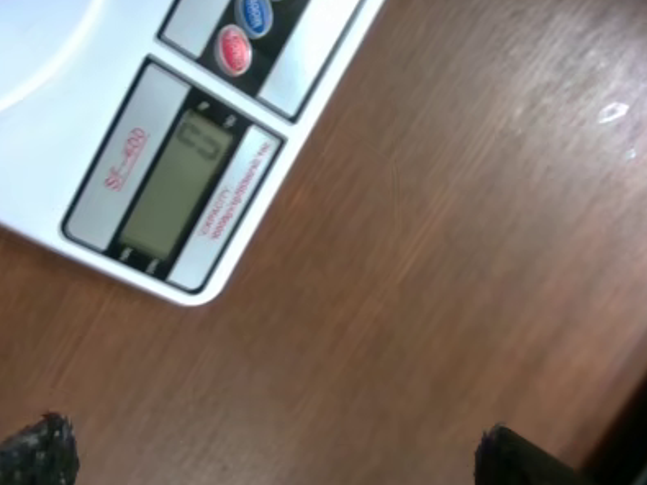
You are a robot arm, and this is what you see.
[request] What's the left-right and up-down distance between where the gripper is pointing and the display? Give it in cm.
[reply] Left by 3.2cm, up by 2.3cm.
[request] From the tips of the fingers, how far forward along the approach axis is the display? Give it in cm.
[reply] Approx. 11.4cm.
